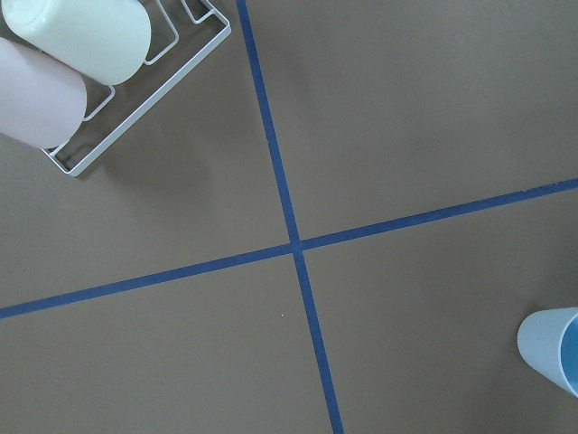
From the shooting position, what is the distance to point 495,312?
1.329ft

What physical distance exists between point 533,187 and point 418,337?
0.188 metres

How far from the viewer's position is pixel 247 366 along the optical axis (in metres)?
0.404

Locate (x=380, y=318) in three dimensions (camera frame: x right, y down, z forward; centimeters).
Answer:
(8.8, 9.6, 40.6)

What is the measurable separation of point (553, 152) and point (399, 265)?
19.4cm

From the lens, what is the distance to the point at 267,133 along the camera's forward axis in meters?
0.430

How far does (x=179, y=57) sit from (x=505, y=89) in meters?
0.339

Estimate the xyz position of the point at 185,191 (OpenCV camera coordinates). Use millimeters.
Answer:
(-105, -29, 425)

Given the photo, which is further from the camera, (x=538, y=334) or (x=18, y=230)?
(x=18, y=230)

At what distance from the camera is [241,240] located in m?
0.418

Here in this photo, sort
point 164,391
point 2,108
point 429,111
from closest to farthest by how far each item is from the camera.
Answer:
point 2,108 → point 164,391 → point 429,111

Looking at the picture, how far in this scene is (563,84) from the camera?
43.1 centimetres

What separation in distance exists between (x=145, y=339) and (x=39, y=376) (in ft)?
0.360

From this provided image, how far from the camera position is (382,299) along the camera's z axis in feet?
1.339

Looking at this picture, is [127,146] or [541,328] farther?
[127,146]

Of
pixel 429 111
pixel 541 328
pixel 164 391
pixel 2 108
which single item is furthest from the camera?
pixel 429 111

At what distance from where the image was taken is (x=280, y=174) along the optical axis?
0.425 meters

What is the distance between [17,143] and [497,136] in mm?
493

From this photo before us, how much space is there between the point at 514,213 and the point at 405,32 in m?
0.217

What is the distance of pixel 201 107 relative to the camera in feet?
1.428

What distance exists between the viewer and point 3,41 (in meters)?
0.288

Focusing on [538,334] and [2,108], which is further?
[538,334]

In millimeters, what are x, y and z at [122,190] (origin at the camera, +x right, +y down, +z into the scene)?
(-170, -30, 427)
